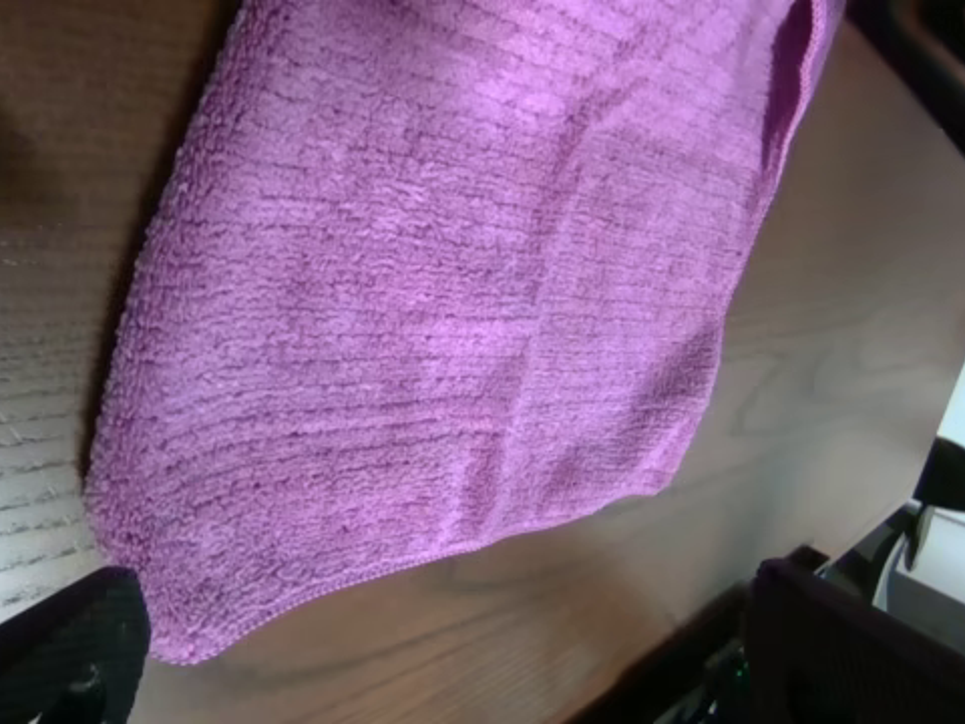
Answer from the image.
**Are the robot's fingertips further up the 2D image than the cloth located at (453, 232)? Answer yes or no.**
No

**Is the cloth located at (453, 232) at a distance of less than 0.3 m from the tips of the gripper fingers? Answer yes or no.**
Yes

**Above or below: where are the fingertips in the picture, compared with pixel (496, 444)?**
Below

